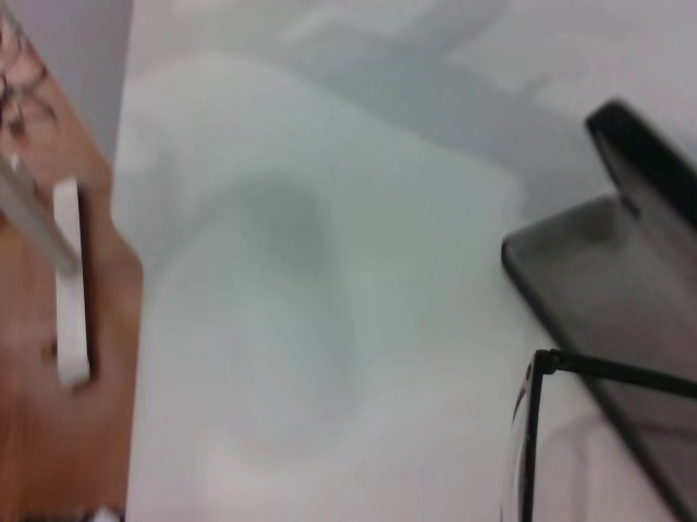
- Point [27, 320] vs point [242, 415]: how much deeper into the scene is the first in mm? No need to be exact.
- 927 mm
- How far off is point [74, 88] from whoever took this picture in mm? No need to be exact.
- 782 mm
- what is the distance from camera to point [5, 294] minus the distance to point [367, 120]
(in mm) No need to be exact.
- 861 mm
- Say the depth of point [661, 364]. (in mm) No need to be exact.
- 297 mm
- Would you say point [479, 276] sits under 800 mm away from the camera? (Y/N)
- Y
